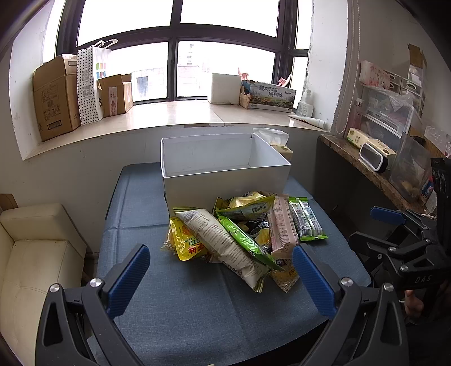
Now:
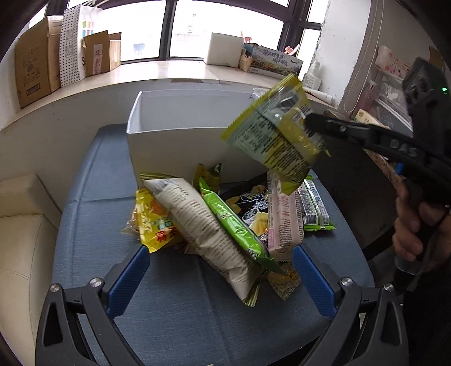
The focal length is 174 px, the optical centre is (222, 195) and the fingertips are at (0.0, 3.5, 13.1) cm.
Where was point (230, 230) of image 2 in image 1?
[239, 241]
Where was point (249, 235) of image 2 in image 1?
[254, 244]
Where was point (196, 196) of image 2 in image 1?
[215, 221]
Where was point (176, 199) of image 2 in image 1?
[201, 224]
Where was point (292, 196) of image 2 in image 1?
[285, 212]
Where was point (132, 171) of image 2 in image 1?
[164, 205]
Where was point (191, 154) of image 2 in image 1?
[212, 191]
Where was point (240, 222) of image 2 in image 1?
[247, 236]
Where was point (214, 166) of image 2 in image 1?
[229, 199]
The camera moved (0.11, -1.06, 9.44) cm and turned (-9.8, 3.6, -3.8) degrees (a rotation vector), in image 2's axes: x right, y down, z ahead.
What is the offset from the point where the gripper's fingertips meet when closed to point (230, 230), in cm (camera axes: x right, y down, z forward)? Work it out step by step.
In image 1: (239, 241)
Lens distortion: too large to triangulate
Depth: about 16.8 cm
Right of the camera = (x - centre x) * depth / focal length = (230 - 222) * 16.8 / 174 = 0.8 cm
Down from the camera = (y - centre y) * depth / focal length = (230 - 195) * 16.8 / 174 = 3.4 cm
Offset = (right, down, depth) - fingertips = (0.8, 3.4, 16.8) - (0.0, 3.5, 13.1) = (0.8, -0.1, 3.7) cm
Is that point where the fingertips would close? no
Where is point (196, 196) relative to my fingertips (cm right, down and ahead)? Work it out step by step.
In image 1: (215, 221)
Lens distortion: small
With the camera's turn undone = (215, 221) rotated by (9.8, -3.6, 3.8) degrees = (203, 190)
Disparity in x = 203 - 196 = 7 px, too small to triangulate
Depth: about 20.4 cm
Right of the camera = (x - centre x) * depth / focal length = (196 - 222) * 20.4 / 174 = -3.0 cm
Down from the camera = (y - centre y) * depth / focal length = (196 - 195) * 20.4 / 174 = 0.1 cm
Offset = (right, down, depth) - fingertips = (-3.0, 0.1, 20.4) - (0.0, 3.5, 13.1) = (-3.0, -3.4, 7.3) cm
Is that point where the fingertips would close? no
